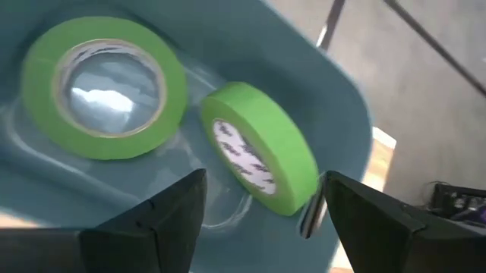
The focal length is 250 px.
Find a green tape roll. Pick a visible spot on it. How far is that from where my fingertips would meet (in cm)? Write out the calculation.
Where the fingertips would meet: pixel (267, 179), depth ≈ 10.9 cm
Green tape roll: pixel (257, 139), depth ≈ 16.2 cm
Forward = object depth - fingertip depth = 16.2 - 10.9 = 5.3 cm
Right of the fingertips ≈ -0.2 cm
Down from the fingertips ≈ -1.7 cm
Total distance = √(forward² + right² + down²) = √(5.3² + (-0.2)² + (-1.7)²) = 5.6 cm
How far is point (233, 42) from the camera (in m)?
0.199
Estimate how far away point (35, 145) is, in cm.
19.9
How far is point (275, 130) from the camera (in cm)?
15.7
